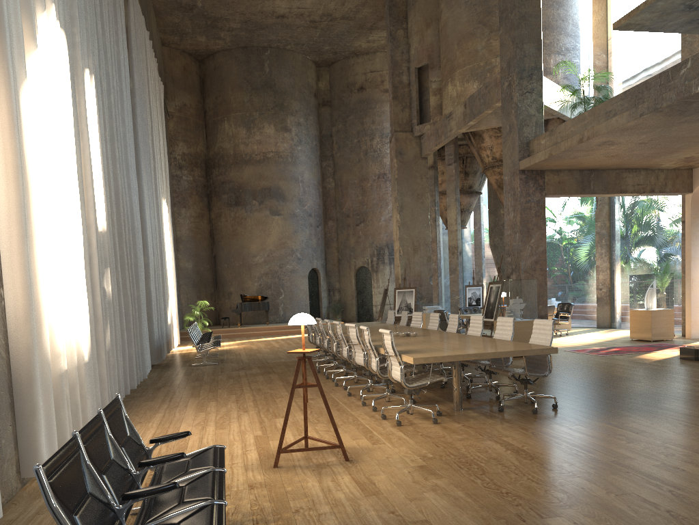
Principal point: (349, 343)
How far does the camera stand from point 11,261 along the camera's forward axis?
471 centimetres

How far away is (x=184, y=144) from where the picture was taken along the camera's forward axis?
2454 centimetres

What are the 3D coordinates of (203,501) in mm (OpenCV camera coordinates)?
(-743, 803, 3060)

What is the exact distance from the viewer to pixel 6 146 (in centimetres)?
465

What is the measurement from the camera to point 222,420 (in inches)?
283

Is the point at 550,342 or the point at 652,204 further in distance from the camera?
the point at 652,204

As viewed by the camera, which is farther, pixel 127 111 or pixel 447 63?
pixel 447 63

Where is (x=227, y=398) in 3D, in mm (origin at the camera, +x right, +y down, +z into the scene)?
(-1781, 795, 8770)

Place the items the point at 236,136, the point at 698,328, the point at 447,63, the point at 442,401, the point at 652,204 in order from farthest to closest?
the point at 652,204
the point at 236,136
the point at 447,63
the point at 698,328
the point at 442,401

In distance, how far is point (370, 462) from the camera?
508 cm

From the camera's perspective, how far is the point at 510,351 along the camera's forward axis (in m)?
6.21

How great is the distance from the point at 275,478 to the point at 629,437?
3.22 metres

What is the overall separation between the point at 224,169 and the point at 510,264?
51.4 feet

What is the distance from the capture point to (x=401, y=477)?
463 cm

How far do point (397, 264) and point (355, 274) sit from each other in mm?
7287

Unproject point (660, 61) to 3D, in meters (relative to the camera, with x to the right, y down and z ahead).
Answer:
(20.43, -18.49, 39.42)

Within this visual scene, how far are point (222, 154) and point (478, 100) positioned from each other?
43.7 feet

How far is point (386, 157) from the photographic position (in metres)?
25.8

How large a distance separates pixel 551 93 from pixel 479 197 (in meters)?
9.18

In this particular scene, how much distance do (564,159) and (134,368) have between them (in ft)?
29.4

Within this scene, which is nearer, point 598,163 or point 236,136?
point 598,163

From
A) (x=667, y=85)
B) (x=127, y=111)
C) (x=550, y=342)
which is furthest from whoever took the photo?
(x=127, y=111)

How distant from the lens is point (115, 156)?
923 centimetres
